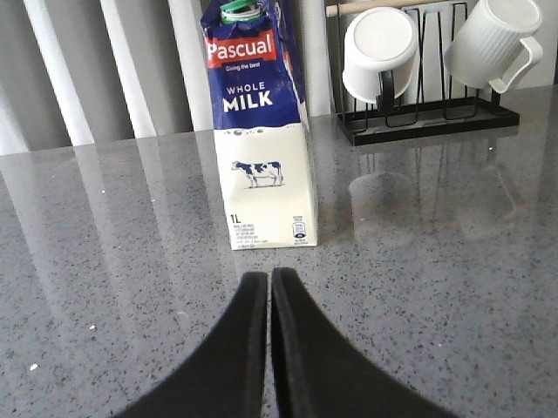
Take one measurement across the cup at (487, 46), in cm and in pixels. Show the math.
True size ≈ 10.9 cm
Edge pixels: (450, 46), (540, 46)
Apparent size = 540 - 450 = 90 px
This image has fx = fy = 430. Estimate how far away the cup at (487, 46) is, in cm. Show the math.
Depth = focal length · true size / apparent size = 430 · 10.9 / 90 = 52.1 cm
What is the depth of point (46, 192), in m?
0.567
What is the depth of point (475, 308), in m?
0.272
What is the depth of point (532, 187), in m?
0.415
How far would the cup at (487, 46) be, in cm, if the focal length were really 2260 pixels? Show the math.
Depth = focal length · true size / apparent size = 2260 · 10.9 / 90 = 273.7 cm
